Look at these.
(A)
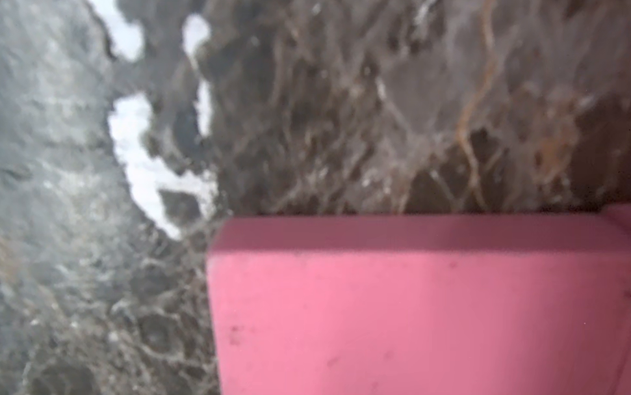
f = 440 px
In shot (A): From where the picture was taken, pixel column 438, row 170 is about seven centimetres away.
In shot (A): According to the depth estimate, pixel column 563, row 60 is seven centimetres from the camera.
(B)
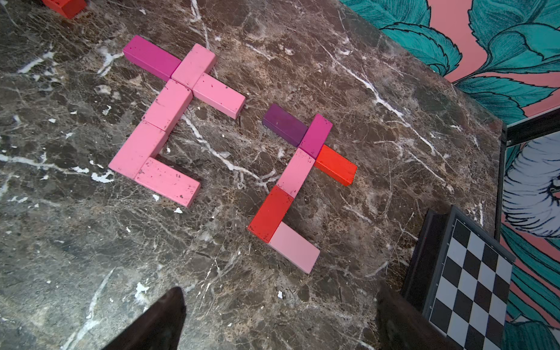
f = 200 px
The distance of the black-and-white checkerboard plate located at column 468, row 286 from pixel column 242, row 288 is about thirty centimetres.
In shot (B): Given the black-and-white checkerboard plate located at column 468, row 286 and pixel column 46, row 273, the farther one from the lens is the black-and-white checkerboard plate located at column 468, row 286.
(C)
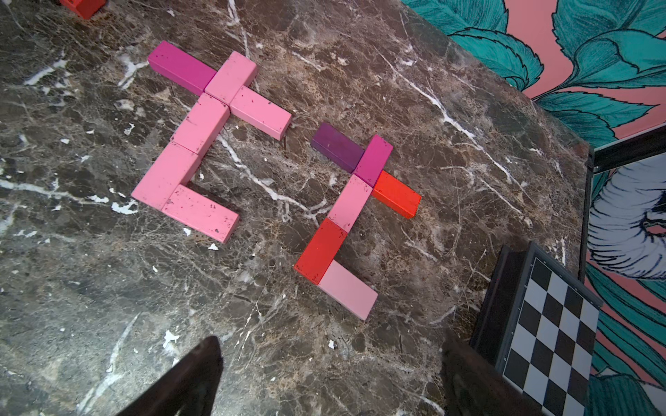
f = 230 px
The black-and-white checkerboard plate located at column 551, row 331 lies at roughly twenty-seven centimetres from the camera.
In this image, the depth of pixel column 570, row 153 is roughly forty-two centimetres.
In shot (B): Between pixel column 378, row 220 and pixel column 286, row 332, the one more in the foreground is pixel column 286, row 332.
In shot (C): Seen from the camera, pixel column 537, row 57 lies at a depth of forty centimetres.
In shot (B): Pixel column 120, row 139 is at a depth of twenty-four centimetres.
